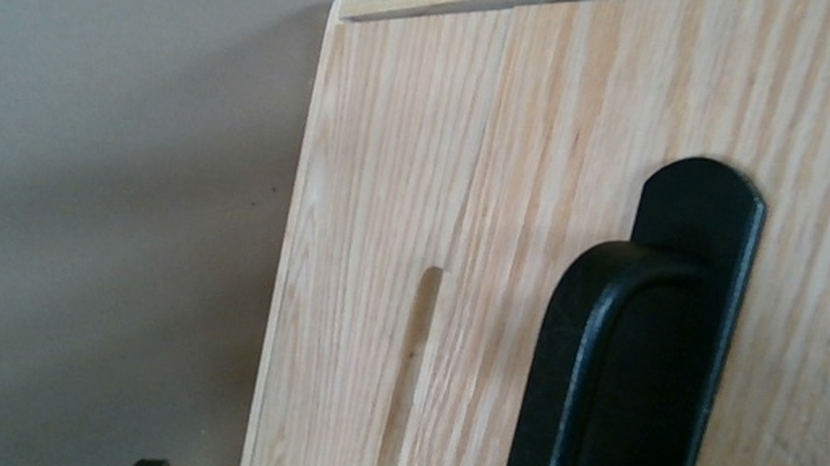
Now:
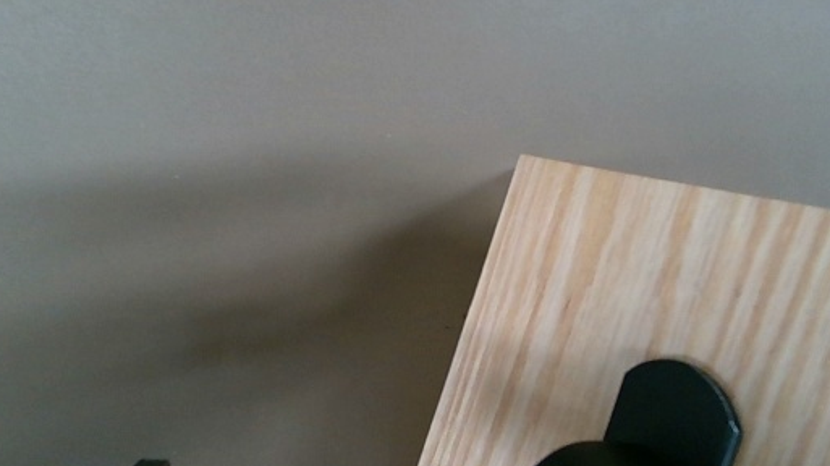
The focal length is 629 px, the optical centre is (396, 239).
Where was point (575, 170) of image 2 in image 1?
moved
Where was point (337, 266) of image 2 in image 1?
[89, 136]
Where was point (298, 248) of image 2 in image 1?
[28, 114]
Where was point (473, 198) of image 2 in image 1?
[265, 47]
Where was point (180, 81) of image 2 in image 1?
out of view
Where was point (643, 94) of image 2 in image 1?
out of view
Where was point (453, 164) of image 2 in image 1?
[231, 3]
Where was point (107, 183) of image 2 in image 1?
out of view
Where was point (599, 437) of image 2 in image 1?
moved
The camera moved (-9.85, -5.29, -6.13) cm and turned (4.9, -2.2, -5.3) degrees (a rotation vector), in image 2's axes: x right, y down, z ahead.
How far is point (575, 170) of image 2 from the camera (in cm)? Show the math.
Match in image 1: it moved, so can't triangulate
Estimated depth ≈ 18.6 cm
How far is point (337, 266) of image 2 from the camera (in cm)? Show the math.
Match in image 1: (89, 136)
Lens distortion: small
With the camera's turn undone = (89, 136) rotated by (-4.9, 2.2, 5.3) degrees = (130, 166)
Parallax in x = 130 - 337 = -207 px
Pixels from centre = 130 - 396 = -266 px
Depth = (focal length × move right - pixels from centre × move ahead) / parallax = (629 × (-9.85) - (-266) × (-6.13)) / (-207) = (-6195.65 - 1630.58) / (-207) = -7826.23 / (-207) = 37.8 cm
